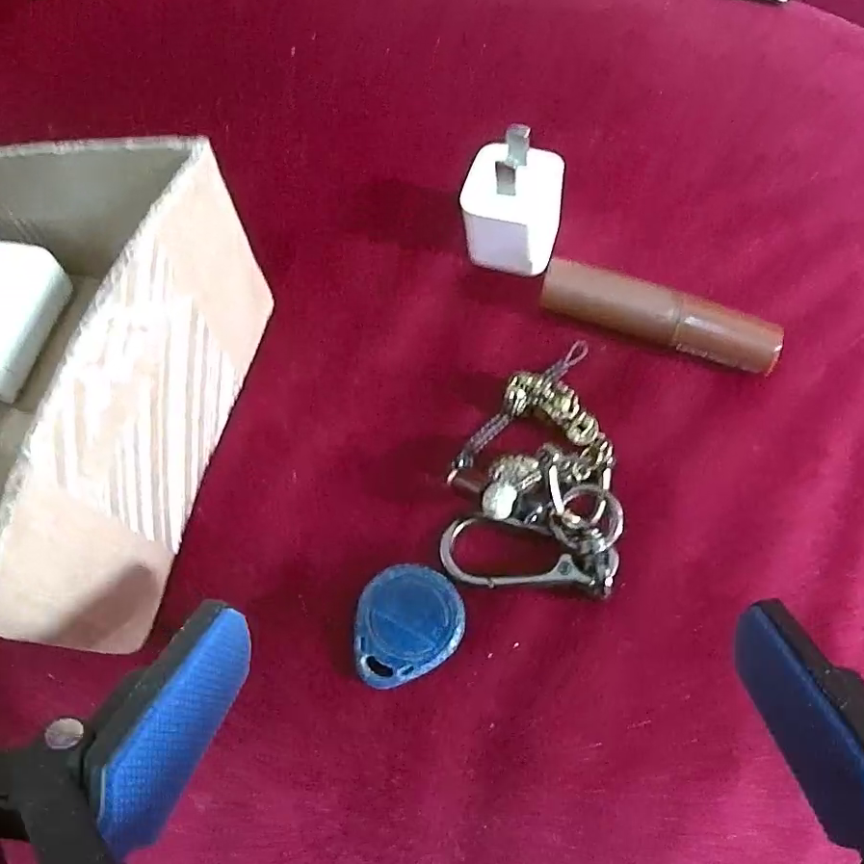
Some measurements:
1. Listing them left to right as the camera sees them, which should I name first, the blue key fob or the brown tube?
The blue key fob
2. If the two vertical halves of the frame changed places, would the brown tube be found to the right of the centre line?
No
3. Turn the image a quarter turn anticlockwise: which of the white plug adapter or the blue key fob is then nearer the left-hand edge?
The white plug adapter
